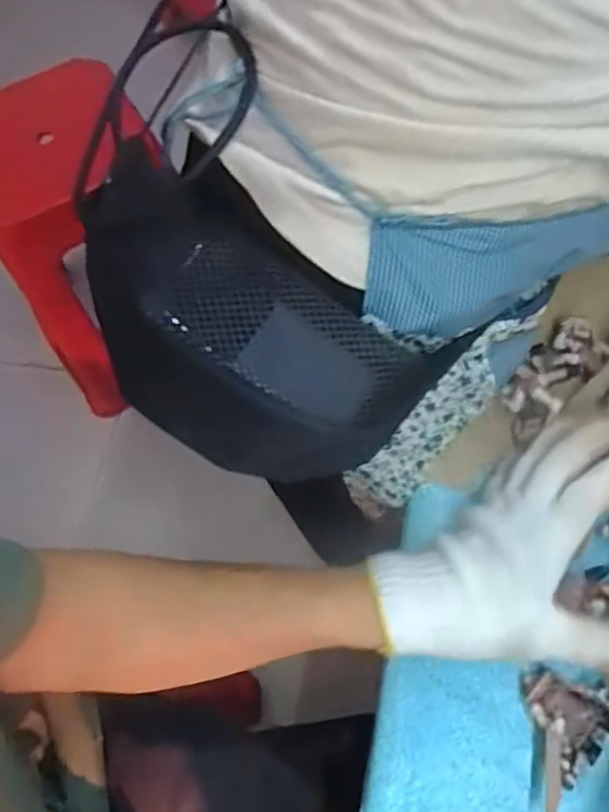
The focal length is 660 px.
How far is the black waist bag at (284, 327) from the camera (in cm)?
39.5
